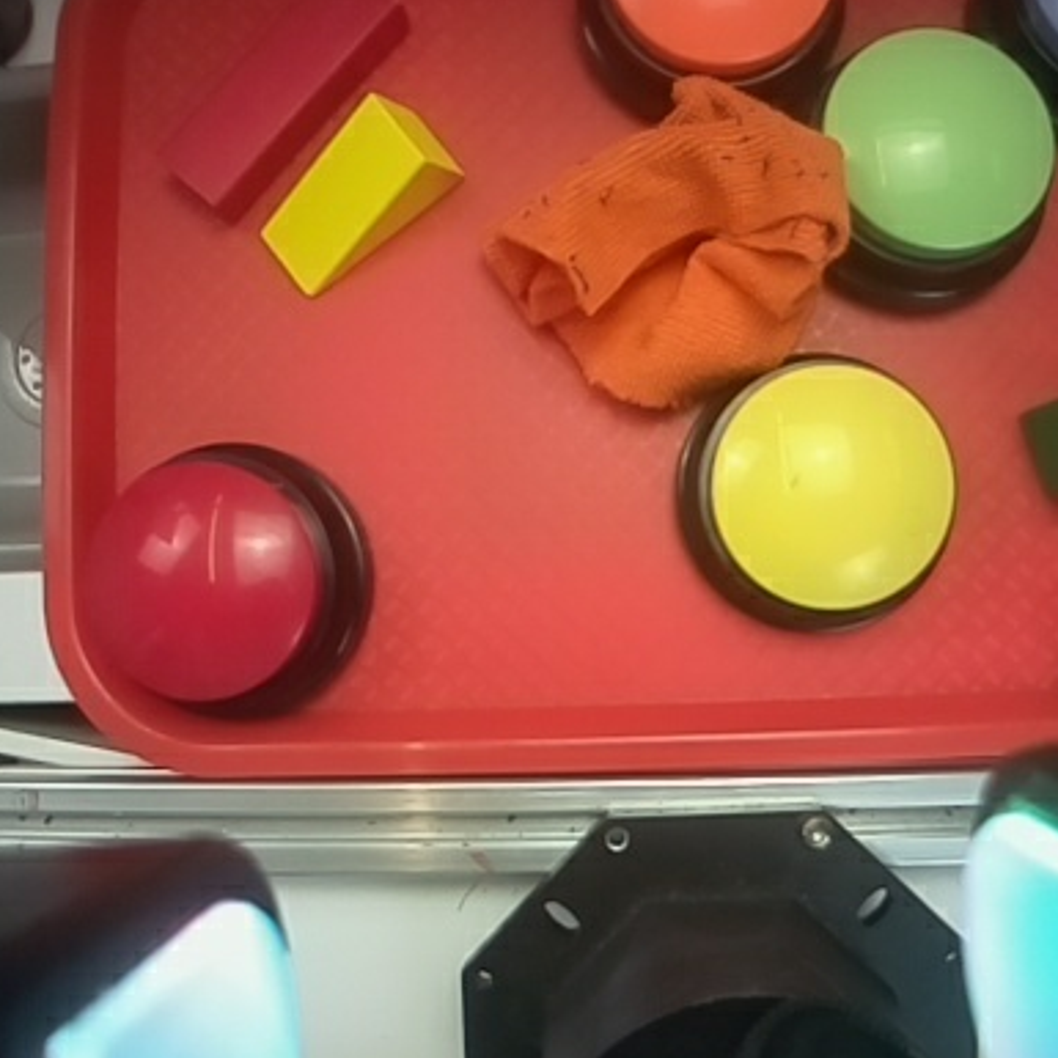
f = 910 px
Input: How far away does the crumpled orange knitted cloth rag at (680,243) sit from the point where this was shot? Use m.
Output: 0.282m
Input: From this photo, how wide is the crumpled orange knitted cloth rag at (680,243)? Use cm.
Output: 9.7cm
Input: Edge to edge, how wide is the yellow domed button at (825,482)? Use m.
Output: 0.081m
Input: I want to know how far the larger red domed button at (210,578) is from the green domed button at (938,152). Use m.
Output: 0.247m
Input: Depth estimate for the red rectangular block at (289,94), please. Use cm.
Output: 28.3cm
